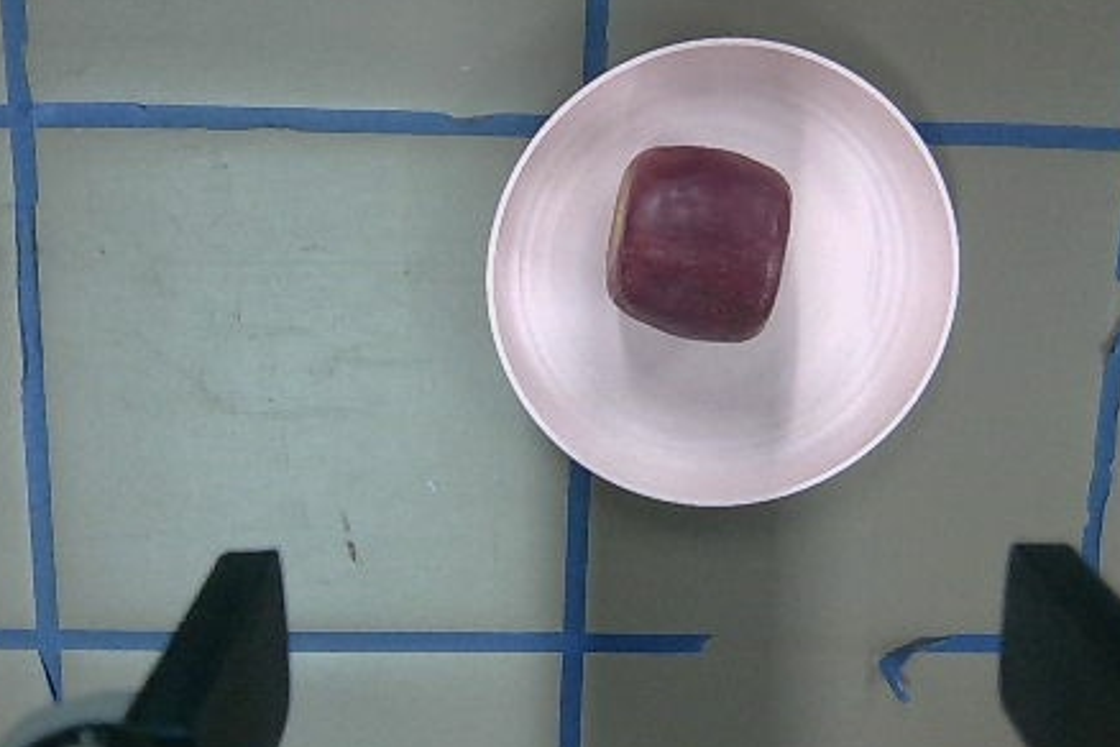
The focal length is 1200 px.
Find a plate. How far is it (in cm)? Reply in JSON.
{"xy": [684, 420], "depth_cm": 51.9}
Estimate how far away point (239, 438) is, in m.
0.52
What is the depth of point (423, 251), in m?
0.51
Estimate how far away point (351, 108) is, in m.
0.50
